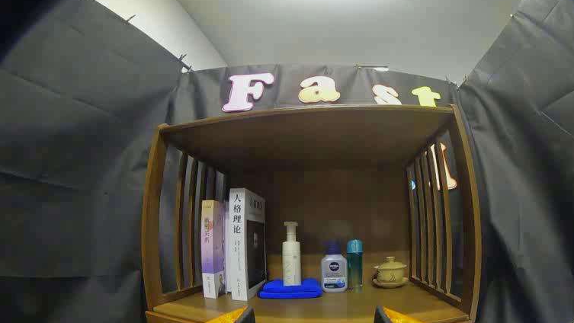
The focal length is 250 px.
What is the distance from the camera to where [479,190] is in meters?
0.988

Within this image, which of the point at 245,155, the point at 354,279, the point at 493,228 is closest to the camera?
the point at 354,279

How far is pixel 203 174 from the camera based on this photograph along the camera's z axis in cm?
60.5

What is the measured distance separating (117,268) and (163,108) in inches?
37.94

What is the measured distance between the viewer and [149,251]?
36.8 centimetres

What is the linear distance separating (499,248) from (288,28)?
111.72 inches

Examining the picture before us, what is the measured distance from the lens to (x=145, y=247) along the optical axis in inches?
14.22

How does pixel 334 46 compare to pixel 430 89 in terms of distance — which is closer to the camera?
pixel 430 89

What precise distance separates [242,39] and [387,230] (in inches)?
112.94

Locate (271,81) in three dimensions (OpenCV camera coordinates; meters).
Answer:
(-0.116, -0.623, 1.617)

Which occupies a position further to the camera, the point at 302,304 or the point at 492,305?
the point at 492,305

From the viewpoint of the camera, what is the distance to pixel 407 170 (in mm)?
649

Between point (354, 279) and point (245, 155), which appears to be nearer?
point (354, 279)

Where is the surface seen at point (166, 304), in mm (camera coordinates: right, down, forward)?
(-244, 287, 359)

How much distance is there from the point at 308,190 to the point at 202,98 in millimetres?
1110

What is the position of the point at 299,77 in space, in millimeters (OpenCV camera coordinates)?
(63, -667, 1626)

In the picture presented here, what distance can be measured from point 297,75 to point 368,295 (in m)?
1.571

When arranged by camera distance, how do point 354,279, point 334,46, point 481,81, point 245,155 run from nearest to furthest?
point 354,279 → point 245,155 → point 481,81 → point 334,46

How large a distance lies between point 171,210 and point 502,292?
150.8cm

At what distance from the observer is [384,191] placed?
25.99 inches

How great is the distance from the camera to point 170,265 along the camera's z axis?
0.848 m

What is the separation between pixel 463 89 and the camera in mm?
1429

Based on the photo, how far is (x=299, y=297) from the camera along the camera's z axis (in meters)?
0.443
